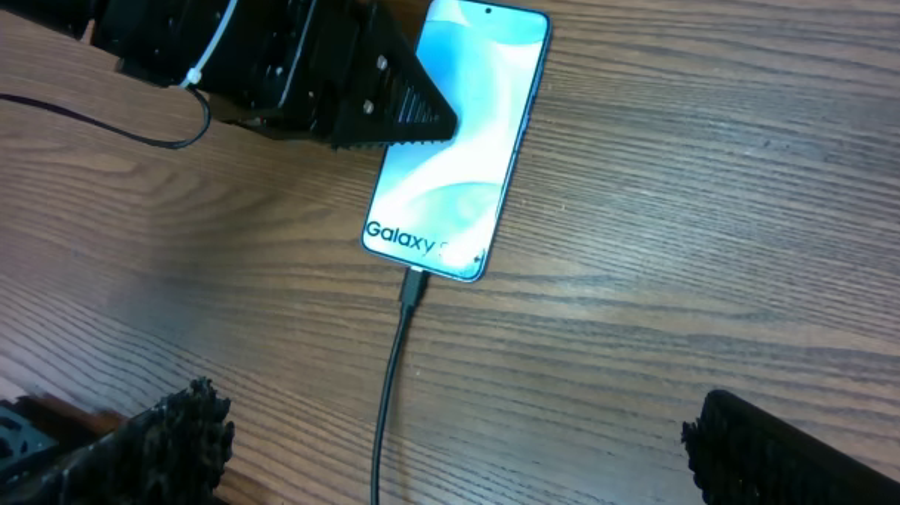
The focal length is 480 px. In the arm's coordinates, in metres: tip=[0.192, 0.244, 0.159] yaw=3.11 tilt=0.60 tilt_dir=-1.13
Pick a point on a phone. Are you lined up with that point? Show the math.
Phone: pixel (435, 208)
Spot straight below the gripper: (564, 332)
Error right in the picture ≈ -0.072 m
Error up in the picture ≈ 0.069 m
Picture right, in the arm's axes = (cos(yaw), sin(yaw)) = (cos(3.11), sin(3.11)) = (-1.000, 0.032)
Picture up, in the arm's axes = (-sin(yaw), cos(yaw)) = (-0.032, -1.000)
Move = error right × picture right + error up × picture up = -0.072 × (-1.000, 0.032) + 0.069 × (-0.032, -1.000) = (0.070, -0.071) m
New position = tip + move = (0.192, 0.244) + (0.070, -0.071) = (0.262, 0.173) m
Length of the move = √(0.070² + (-0.071)²) = 0.100 m
Lined up (within 0.02 m)? 0.100 ≥ 0.02, so no
